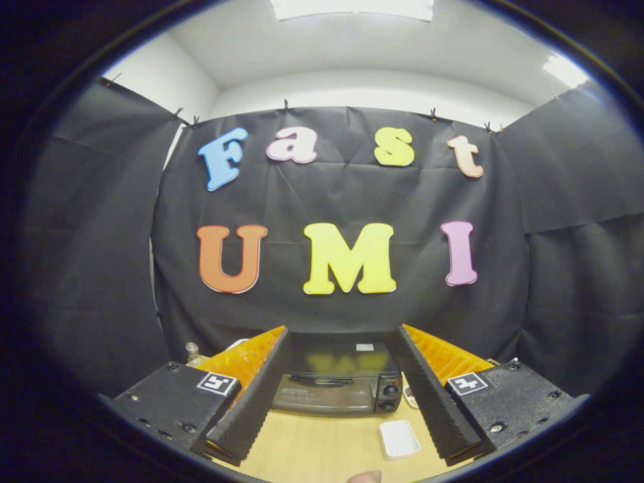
Depth-wise, the small pale label near (x=365, y=347) exceeds the horizontal handle near (x=320, y=381) by 17.7 cm.
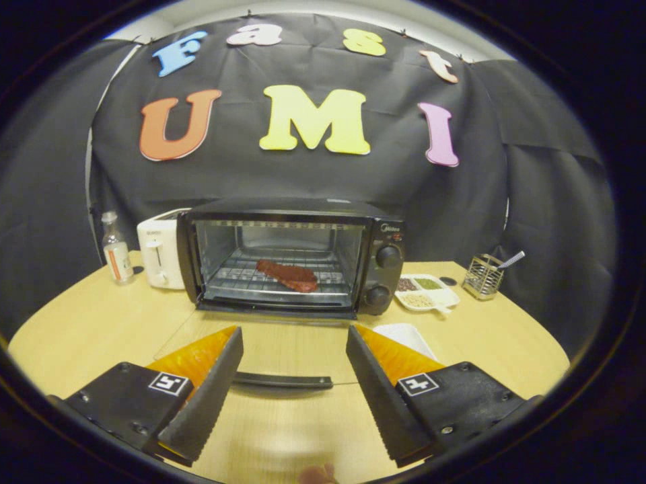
Depth-wise, the point at (x=446, y=290) exceeds the white toaster near (x=159, y=254) by 10.7 cm.
